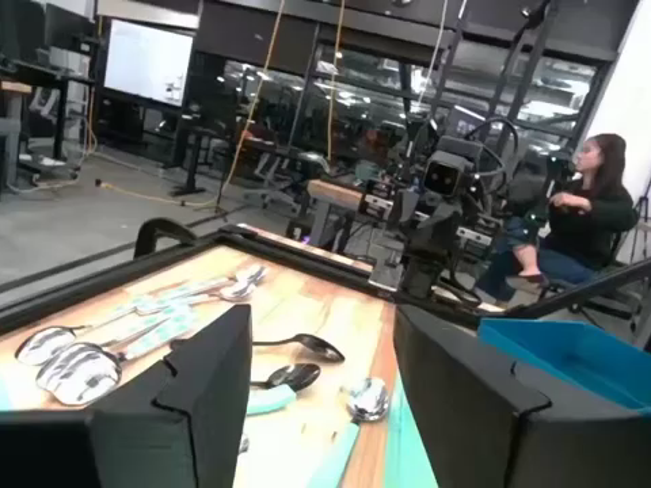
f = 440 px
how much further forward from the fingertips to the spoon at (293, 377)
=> 26.1cm.
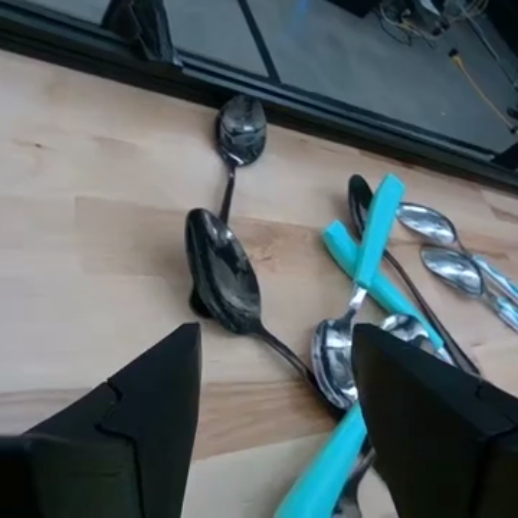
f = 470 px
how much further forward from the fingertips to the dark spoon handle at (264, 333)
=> 11.8cm.
